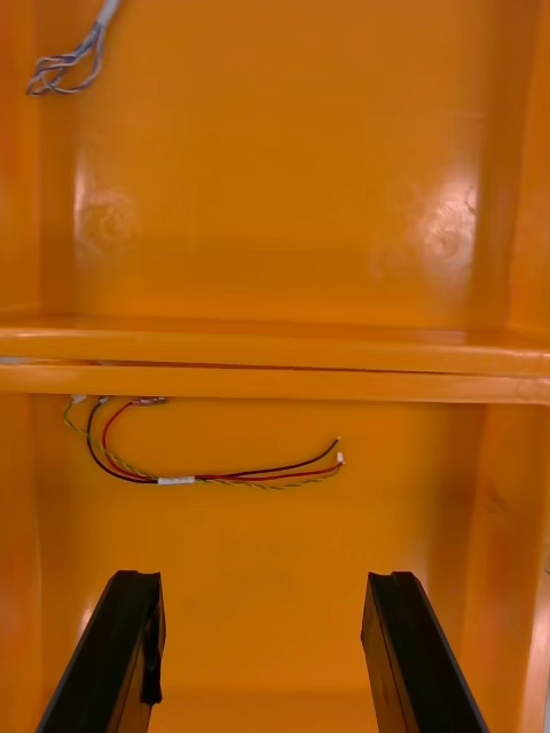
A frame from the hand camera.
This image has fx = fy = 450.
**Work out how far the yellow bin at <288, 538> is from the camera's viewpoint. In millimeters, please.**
Approximately 311 millimeters.

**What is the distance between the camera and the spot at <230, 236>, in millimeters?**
Approximately 283 millimeters.

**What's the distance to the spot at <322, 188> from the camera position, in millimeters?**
Maybe 281 millimeters.

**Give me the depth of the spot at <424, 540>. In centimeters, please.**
Maybe 31.5 centimeters.

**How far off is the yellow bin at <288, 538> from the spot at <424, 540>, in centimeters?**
Roughly 9.6 centimeters.

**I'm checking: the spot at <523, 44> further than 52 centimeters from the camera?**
no

